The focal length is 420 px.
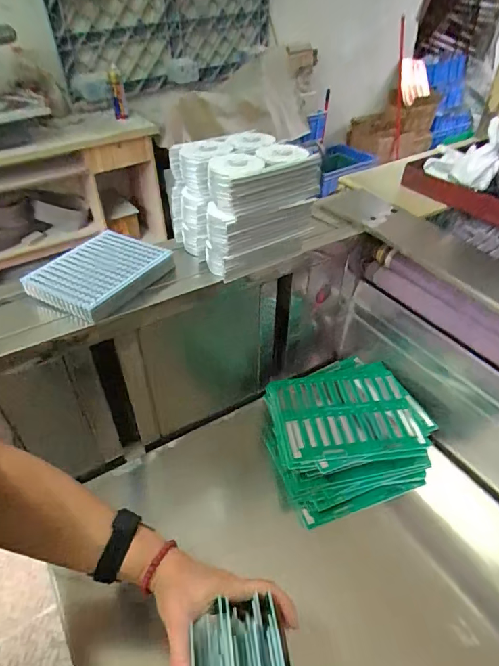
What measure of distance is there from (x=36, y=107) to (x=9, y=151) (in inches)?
13.91

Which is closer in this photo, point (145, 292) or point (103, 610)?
point (145, 292)

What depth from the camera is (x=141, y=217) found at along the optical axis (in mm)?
2712

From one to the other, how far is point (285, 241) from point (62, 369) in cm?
33.1

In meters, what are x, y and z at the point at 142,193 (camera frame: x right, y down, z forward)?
(-0.624, -0.809, 2.423)

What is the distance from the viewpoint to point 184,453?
84.9 cm

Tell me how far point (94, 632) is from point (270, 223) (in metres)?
0.689

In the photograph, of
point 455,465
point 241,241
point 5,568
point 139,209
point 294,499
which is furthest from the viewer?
point 139,209

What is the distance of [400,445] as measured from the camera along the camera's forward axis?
2.015 feet

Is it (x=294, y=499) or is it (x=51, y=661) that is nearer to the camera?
(x=294, y=499)

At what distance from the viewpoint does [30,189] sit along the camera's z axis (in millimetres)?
2227

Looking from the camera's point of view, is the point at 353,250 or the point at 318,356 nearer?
the point at 353,250

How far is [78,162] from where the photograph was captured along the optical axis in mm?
2165

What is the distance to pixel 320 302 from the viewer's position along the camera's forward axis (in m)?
0.719

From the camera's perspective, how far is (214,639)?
0.364 m

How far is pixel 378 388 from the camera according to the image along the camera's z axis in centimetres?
72.5

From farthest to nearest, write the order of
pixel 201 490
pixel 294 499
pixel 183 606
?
pixel 201 490 → pixel 294 499 → pixel 183 606

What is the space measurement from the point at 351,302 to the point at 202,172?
389 millimetres

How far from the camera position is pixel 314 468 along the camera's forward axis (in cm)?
60.3

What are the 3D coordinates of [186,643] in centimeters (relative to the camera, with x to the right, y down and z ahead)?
(-5.7, 28.3, 37.9)

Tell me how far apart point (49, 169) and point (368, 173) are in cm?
198.9

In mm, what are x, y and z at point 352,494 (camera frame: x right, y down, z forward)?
(154, 241, 622)

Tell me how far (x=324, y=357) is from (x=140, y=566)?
1.808 feet
